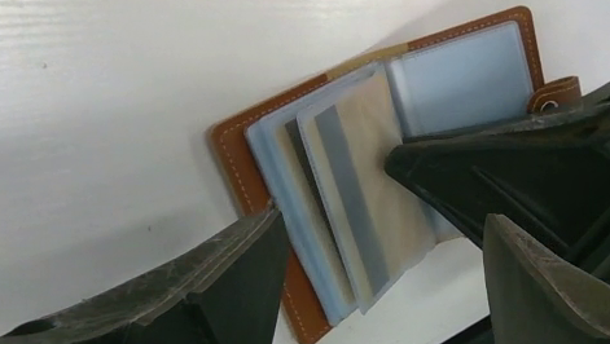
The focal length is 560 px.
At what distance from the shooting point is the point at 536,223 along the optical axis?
0.204 m

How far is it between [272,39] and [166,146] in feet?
0.193

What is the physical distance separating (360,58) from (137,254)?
12.1 centimetres

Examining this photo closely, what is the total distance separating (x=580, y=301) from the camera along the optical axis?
0.080 m

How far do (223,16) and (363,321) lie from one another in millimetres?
150

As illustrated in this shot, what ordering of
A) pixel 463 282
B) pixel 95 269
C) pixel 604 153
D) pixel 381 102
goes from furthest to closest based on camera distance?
pixel 463 282 > pixel 381 102 > pixel 95 269 > pixel 604 153

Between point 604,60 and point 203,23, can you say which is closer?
point 203,23

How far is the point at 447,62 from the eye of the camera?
0.254 m

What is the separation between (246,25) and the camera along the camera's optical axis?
221 mm

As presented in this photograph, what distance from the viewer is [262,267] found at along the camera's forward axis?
0.131 meters

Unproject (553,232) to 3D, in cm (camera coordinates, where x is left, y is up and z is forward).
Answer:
(-9.4, -2.3, 20.2)

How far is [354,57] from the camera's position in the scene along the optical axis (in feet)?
0.812

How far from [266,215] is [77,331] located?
6.7 centimetres

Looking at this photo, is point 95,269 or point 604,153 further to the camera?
point 95,269

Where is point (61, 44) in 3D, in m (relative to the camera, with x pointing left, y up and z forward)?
(0.075, 0.040, 0.190)

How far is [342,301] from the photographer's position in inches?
9.64

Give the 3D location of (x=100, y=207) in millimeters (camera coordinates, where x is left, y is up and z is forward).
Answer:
(67, -12, 202)

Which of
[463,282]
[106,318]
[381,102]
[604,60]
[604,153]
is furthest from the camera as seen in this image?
[604,60]

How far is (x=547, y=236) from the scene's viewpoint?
0.663 feet

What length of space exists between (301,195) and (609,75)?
0.255m

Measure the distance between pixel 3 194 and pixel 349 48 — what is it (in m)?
0.138

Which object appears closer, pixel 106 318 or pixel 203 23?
pixel 106 318

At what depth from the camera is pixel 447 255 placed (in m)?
0.291
